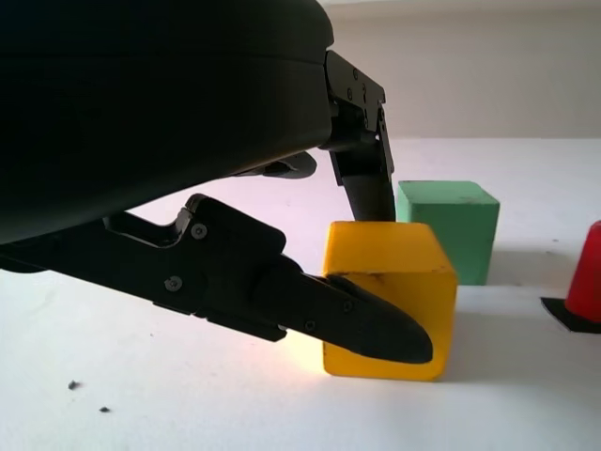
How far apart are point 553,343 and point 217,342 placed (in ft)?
0.50

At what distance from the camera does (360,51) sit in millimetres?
527

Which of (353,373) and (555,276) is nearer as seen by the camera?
(353,373)

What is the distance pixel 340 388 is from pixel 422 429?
32 mm

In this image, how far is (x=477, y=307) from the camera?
18.8 centimetres

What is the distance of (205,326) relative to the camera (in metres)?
0.18

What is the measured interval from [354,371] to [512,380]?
63mm

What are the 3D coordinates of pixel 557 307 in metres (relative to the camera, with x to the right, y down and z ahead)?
(0.130, 0.043, 0.185)

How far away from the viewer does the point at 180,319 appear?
183 mm

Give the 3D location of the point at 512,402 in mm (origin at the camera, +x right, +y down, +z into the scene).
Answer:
(78, 66, 135)

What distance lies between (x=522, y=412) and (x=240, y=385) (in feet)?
0.34

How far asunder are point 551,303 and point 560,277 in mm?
30

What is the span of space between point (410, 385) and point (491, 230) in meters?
0.10

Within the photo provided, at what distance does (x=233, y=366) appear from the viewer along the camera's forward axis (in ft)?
0.51

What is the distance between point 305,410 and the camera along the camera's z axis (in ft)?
0.44

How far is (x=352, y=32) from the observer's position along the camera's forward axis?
1.704 ft

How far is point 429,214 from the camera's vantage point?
0.634 ft

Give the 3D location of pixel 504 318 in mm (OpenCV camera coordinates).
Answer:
(101, 47, 180)

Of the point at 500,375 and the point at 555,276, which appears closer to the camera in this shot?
the point at 500,375

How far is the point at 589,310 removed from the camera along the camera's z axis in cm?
17.3
